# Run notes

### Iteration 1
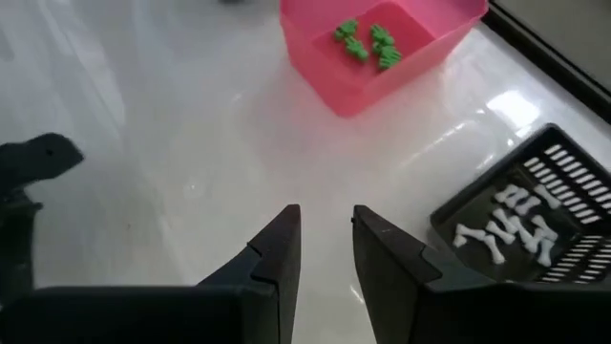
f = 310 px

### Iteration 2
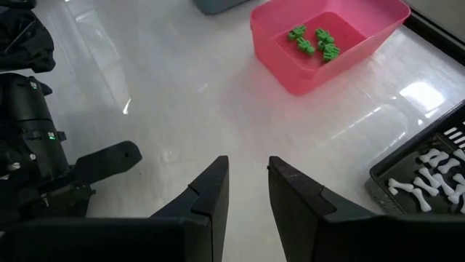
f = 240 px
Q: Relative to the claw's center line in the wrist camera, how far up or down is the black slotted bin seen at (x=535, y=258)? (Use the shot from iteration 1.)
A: 4 inches down
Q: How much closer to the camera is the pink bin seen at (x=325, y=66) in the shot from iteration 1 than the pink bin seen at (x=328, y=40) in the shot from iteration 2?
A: 3 inches
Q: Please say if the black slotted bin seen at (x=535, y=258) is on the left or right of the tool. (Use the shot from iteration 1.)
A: right
